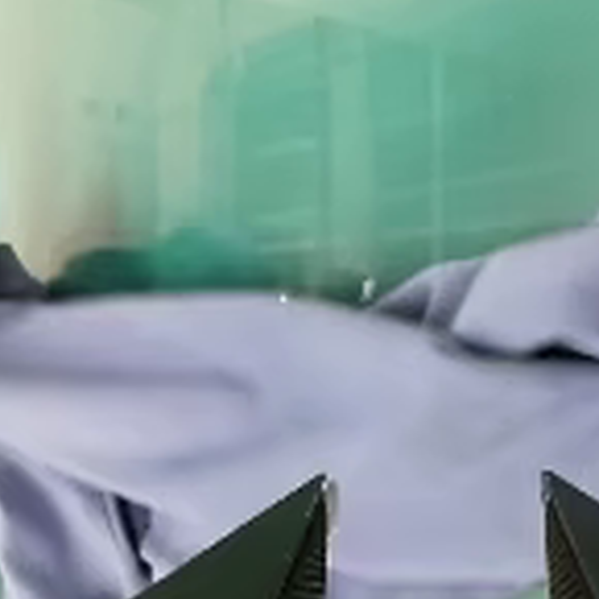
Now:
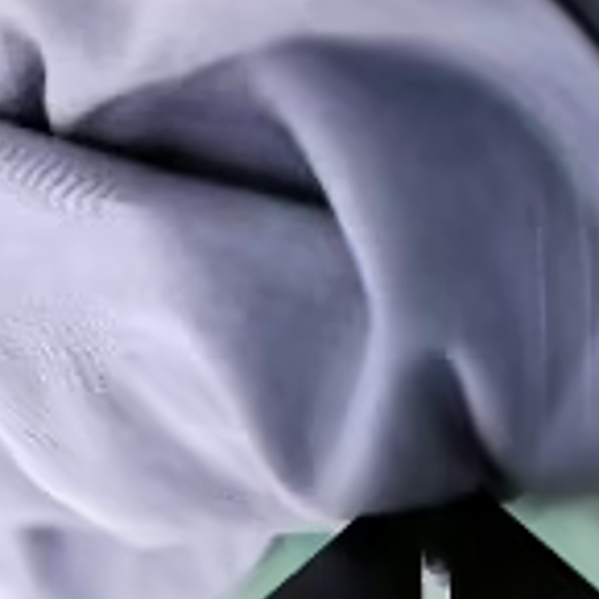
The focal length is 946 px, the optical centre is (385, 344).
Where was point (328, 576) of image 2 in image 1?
on the gripper
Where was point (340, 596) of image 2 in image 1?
on the gripper
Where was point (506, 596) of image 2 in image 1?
on the gripper
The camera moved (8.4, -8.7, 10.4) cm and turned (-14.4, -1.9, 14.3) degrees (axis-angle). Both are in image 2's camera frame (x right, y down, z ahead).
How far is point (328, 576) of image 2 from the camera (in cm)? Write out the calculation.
In image 1: it moves with the camera, so can't triangulate
Depth ≈ 14.6 cm
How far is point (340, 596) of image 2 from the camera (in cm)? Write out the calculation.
In image 1: it moves with the camera, so can't triangulate
Depth ≈ 13.9 cm
